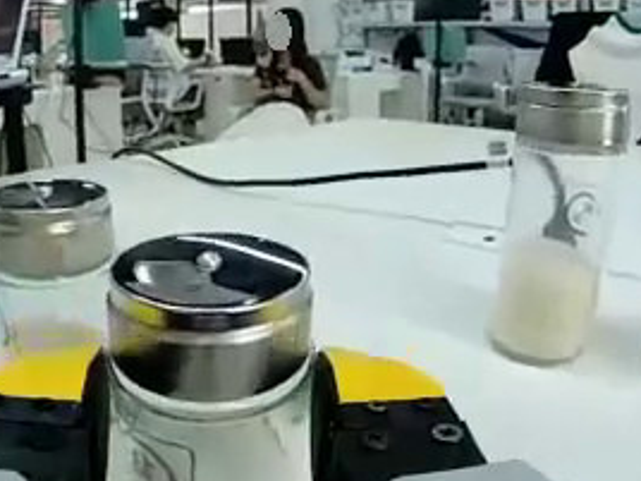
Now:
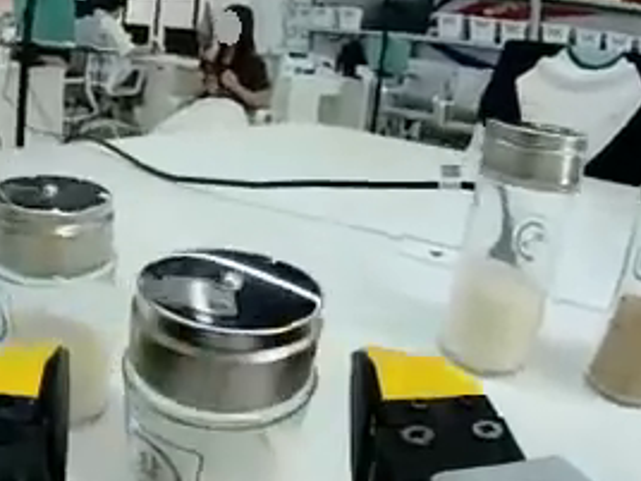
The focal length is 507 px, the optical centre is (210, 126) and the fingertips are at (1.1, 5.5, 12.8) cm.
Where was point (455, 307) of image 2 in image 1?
[503, 293]
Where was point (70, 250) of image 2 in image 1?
[69, 248]
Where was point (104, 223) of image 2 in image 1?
[102, 218]
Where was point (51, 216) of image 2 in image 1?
[44, 215]
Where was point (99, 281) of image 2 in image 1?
[100, 278]
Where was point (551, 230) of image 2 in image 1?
[601, 200]
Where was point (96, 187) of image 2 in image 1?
[96, 186]
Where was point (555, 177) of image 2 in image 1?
[597, 138]
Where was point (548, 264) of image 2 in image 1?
[602, 237]
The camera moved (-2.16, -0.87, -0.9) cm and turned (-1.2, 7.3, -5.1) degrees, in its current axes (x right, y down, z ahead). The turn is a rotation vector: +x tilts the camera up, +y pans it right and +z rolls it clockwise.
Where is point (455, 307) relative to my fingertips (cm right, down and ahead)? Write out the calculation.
Same point in image 1: (503, 293)
Lens distortion: too large to triangulate
Depth by eye ≈ 22.1 cm
Right of the camera ≈ 12.3 cm
Down from the camera ≈ 9.1 cm
Offset = (right, down, depth) - fingertips = (12.3, 9.1, 22.1) - (1.1, 5.5, 12.8) = (11.2, 3.6, 9.3) cm
Is that point where the fingertips would close? no
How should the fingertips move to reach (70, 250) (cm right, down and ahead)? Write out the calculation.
Same point in image 1: (69, 248)
Lens distortion: small
Without the rotation = (69, 248) rotated by (1.2, -7.3, 5.1) degrees = (-13, 226)
Parallax in x = -13 - 70 = -83 px
Pixels from centre = -13 - 210 = -223 px
Depth = (focal length * move right - pixels from centre * move ahead) / parallax = (507 * (-2.16) - (-223) * (-0.9)) / (-83) = (-1095.12 - 200.7) / (-83) = -1295.82 / (-83) = 15.6 cm
Right of the camera ≈ -4.6 cm
Down from the camera ≈ 4.0 cm
Offset = (right, down, depth) - fingertips = (-4.6, 4.0, 15.6) - (1.1, 5.5, 12.8) = (-5.7, -1.5, 2.8) cm
Is that point where the fingertips would close? no
